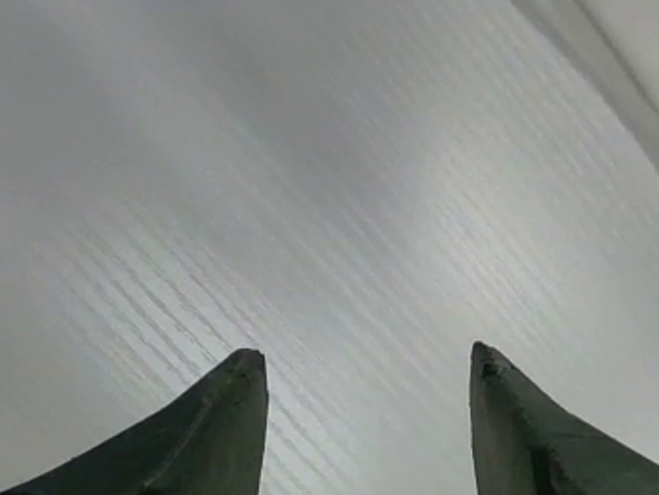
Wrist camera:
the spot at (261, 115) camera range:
19.4 cm.
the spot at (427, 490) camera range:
23.3 cm.
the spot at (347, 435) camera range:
22.6 cm.
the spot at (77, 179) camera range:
19.9 cm.
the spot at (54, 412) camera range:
22.1 cm.
